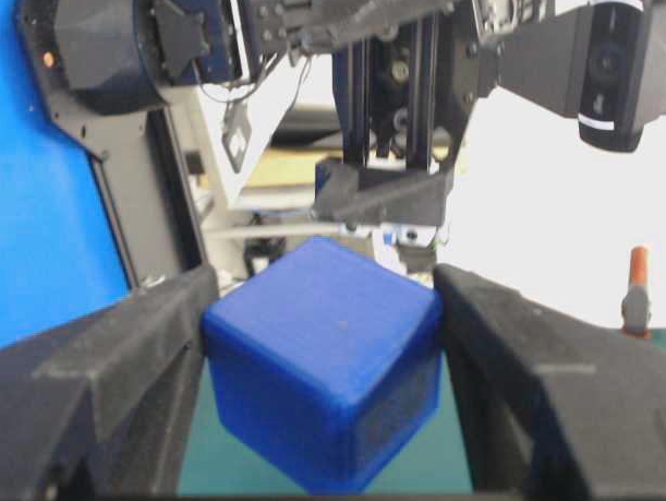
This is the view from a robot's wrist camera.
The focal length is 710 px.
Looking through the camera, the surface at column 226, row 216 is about 2.069 m away.
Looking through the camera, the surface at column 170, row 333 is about 0.130 m away.
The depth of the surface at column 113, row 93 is 0.599 m.
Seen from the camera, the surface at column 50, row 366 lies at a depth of 0.093 m.
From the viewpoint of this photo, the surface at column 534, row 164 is 2.091 m away.
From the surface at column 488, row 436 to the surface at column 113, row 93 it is 0.547 m.
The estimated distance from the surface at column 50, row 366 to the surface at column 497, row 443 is 0.073 m.
